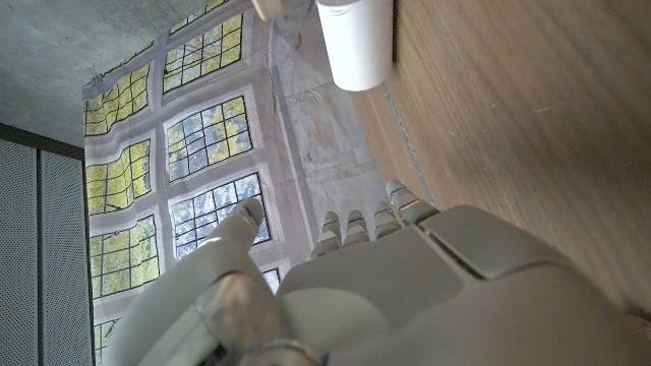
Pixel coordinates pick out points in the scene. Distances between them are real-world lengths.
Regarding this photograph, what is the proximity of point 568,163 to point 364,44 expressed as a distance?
0.184m

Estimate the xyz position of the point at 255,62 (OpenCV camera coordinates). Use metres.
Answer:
(-0.196, -0.351, 0.683)

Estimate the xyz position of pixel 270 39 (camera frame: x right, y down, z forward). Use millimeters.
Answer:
(-155, -420, 690)

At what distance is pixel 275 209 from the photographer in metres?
0.575

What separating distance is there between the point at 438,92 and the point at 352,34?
0.317ft

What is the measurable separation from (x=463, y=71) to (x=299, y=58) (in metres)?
0.597

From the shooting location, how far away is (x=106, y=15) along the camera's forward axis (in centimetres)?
85.6

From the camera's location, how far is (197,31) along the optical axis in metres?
0.781

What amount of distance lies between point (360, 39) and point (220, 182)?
521mm

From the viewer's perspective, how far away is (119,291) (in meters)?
0.650

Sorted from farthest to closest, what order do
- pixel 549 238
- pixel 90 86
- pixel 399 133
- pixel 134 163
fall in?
pixel 90 86, pixel 134 163, pixel 399 133, pixel 549 238

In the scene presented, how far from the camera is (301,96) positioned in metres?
0.638

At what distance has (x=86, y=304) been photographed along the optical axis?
47.89 inches

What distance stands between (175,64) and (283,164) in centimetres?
53.2

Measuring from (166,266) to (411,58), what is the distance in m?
0.713

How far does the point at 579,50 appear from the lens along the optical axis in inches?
3.44

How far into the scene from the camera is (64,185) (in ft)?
4.188

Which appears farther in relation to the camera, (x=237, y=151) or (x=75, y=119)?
(x=75, y=119)

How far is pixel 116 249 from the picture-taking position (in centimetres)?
68.5

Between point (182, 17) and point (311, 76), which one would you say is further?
point (182, 17)

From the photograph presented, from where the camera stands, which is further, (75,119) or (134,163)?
(75,119)

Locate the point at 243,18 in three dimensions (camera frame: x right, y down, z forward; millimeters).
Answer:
(-251, -509, 737)

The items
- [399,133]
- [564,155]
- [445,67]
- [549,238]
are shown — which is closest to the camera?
[564,155]
